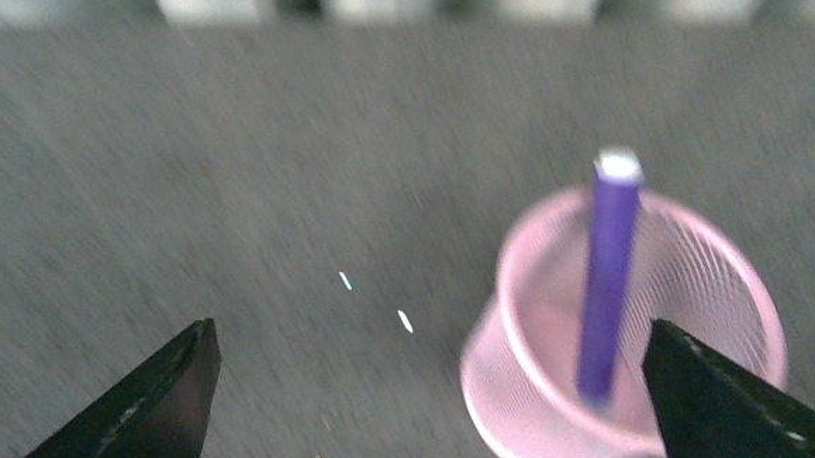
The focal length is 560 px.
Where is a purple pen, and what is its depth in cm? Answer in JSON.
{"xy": [615, 188], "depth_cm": 17.7}
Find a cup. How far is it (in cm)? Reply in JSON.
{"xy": [693, 279], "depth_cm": 19.8}
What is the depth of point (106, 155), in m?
0.328
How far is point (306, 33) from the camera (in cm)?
39.5
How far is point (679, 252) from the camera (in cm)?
19.9
